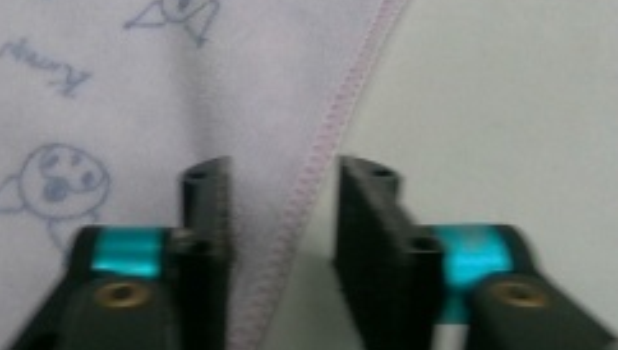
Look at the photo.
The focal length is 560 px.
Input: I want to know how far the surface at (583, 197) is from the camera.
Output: 12.5 centimeters
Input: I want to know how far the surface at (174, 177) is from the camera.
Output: 10.9 centimeters
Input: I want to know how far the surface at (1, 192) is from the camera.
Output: 10.5 centimeters
